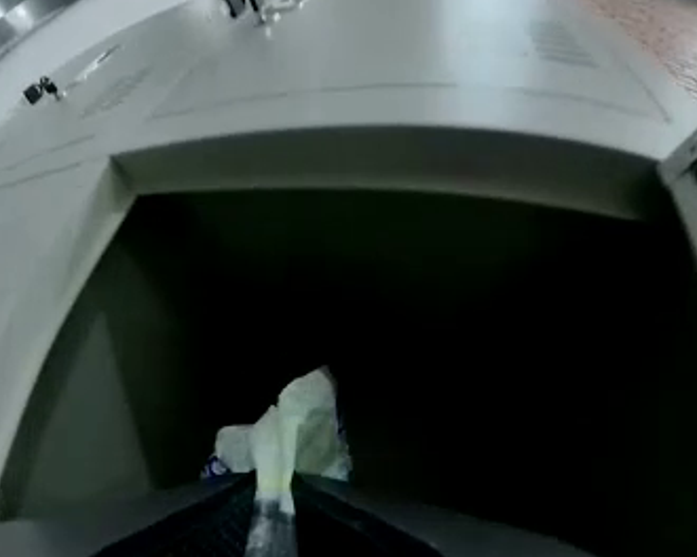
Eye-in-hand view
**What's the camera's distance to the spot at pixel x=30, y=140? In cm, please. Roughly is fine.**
22 cm.

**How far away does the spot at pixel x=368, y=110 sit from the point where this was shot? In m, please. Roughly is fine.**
0.12 m.

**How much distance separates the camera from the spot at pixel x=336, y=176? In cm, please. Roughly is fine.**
13 cm.

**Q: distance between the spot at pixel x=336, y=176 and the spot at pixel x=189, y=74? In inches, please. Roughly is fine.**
6 in.

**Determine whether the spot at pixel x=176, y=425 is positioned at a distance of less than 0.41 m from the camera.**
Yes.

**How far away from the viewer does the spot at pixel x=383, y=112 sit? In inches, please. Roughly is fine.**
5 in.

